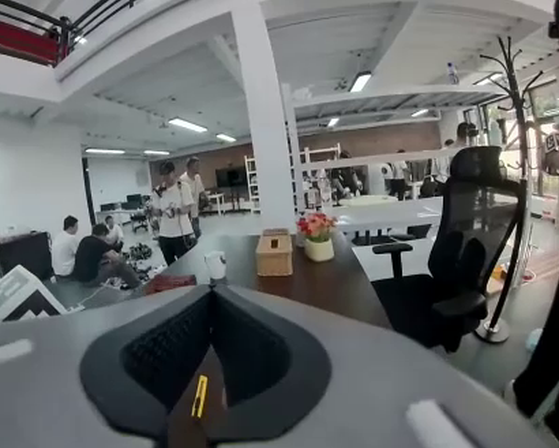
**Question:** Compare the depth of the surface at (x=280, y=37) and the surface at (x=179, y=40). Which is farther?
**Answer:** The surface at (x=280, y=37)

**Question:** Can you see whether the surface at (x=137, y=4) or the surface at (x=71, y=19) is farther from the camera?
**Answer:** The surface at (x=71, y=19)

**Question:** Camera-wise, the surface at (x=374, y=183) or the surface at (x=66, y=109), which is closer?
**Answer:** The surface at (x=66, y=109)

**Question:** Please determine how far apart the surface at (x=137, y=4) and the surface at (x=280, y=37) are.
**Answer:** 1.42 m

**Question:** Estimate how far the surface at (x=301, y=206) lies from the surface at (x=66, y=109) in the physical scene.
**Answer:** 2.94 m

**Question:** Depth to the surface at (x=301, y=206), please.
**Answer:** 1.32 m

**Question:** Checking: how far is the surface at (x=374, y=183) from the surface at (x=179, y=40)?
**Answer:** 5.61 m

